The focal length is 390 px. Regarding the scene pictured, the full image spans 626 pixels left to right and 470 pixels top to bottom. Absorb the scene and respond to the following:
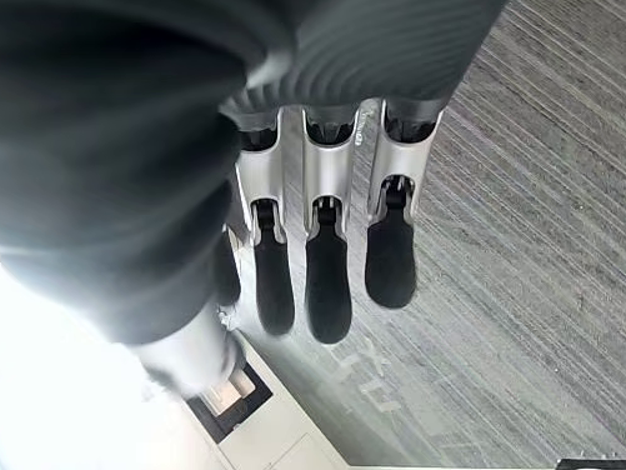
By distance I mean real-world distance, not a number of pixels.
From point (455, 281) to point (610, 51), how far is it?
61.2 cm

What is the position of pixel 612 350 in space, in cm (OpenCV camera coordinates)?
(64.1, 25.0, 88.6)

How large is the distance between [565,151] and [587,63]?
0.501 ft

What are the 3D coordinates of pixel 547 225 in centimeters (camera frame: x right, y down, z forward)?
(48.4, -1.7, 86.7)

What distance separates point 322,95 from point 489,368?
1.267 meters

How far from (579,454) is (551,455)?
0.289ft

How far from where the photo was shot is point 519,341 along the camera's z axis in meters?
1.052

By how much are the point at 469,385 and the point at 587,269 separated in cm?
58.3

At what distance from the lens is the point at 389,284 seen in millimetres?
135

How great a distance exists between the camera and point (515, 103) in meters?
0.805

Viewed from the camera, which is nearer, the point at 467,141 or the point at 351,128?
the point at 351,128

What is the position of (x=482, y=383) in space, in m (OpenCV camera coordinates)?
(0.510, 0.450, 1.213)

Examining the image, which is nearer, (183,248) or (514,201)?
(183,248)

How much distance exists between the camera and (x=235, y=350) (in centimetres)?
12.7

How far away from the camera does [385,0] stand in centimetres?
6.8

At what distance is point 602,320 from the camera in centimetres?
87.2

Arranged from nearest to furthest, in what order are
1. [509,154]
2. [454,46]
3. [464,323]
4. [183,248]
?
[183,248]
[454,46]
[509,154]
[464,323]

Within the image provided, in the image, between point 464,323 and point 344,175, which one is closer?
point 344,175

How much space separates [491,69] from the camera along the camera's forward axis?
2.650ft

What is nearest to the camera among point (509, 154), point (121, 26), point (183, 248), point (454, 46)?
point (121, 26)

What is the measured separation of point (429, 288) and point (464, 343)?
0.194 meters

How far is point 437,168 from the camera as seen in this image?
0.987 meters

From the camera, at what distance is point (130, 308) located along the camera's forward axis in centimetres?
6.5
